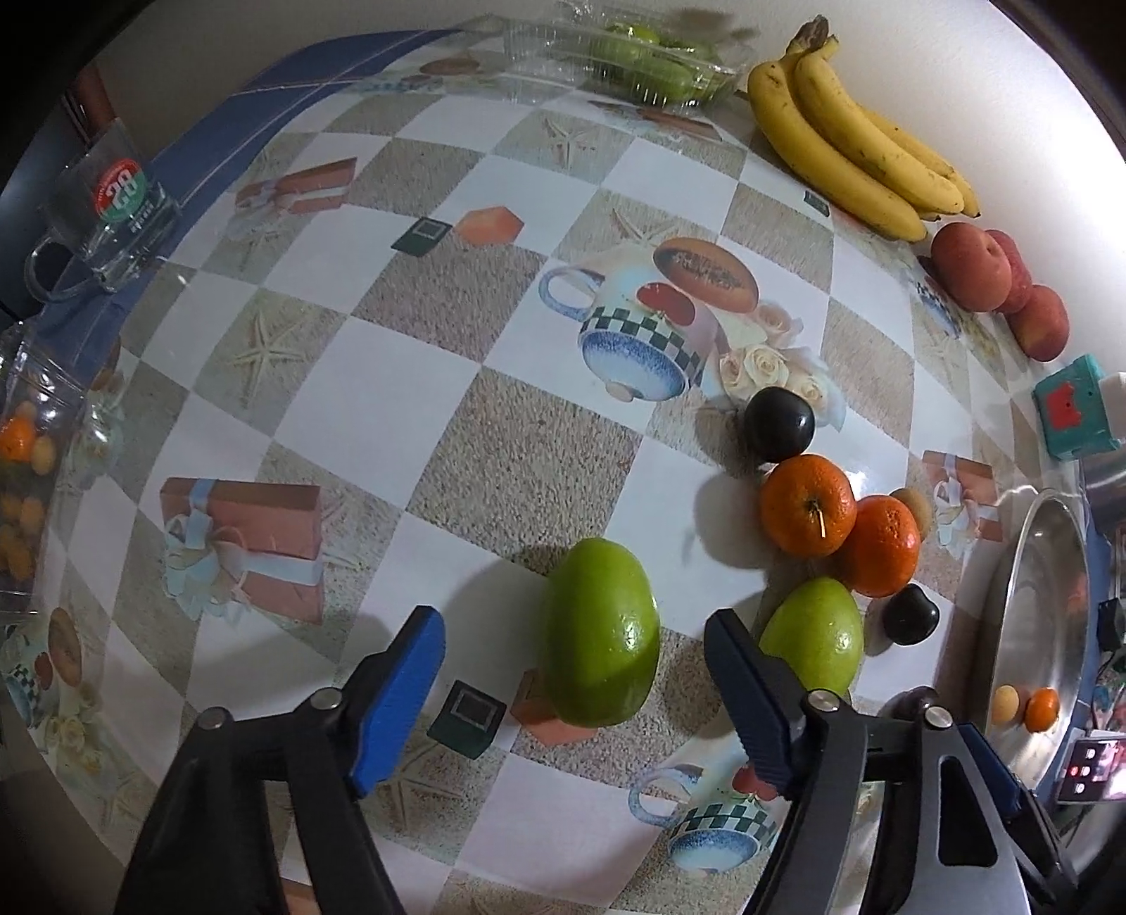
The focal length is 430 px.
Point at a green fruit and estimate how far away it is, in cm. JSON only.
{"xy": [602, 632], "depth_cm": 11.0}
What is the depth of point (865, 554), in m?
0.130
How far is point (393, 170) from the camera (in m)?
0.173
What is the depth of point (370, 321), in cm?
15.6
